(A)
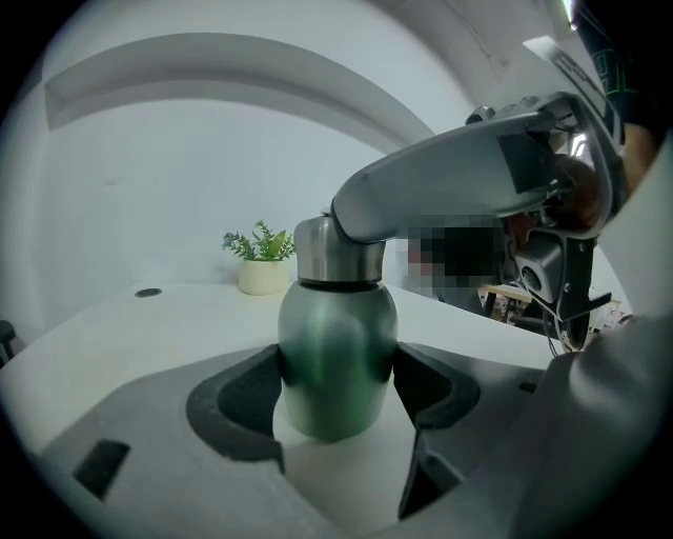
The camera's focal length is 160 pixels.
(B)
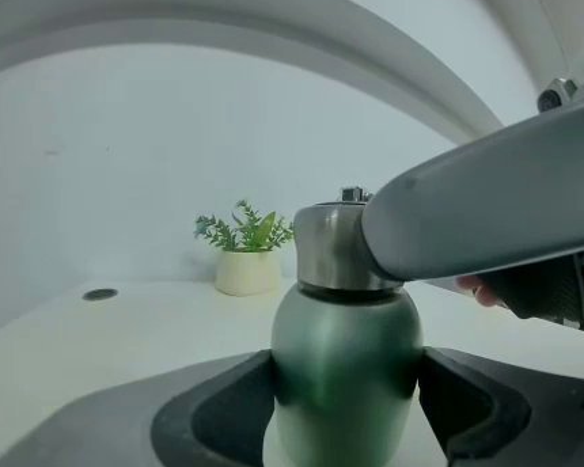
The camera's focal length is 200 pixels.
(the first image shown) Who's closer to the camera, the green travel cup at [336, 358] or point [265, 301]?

green travel cup at [336, 358]

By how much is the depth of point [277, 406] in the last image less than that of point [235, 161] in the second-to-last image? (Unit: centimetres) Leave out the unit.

28

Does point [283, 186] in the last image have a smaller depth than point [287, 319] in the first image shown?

no

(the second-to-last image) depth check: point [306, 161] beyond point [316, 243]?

yes

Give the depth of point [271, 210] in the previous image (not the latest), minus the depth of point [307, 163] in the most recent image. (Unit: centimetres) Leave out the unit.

-8

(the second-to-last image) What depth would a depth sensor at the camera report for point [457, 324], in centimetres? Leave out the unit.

27

